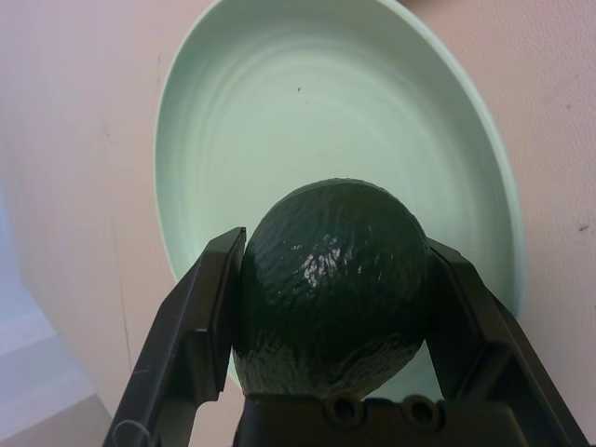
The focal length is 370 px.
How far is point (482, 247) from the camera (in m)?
0.12
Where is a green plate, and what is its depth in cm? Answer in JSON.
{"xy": [291, 93], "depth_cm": 15.6}
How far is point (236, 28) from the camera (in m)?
0.15
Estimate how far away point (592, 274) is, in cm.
10.0
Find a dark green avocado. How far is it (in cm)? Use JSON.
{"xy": [336, 263], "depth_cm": 8.7}
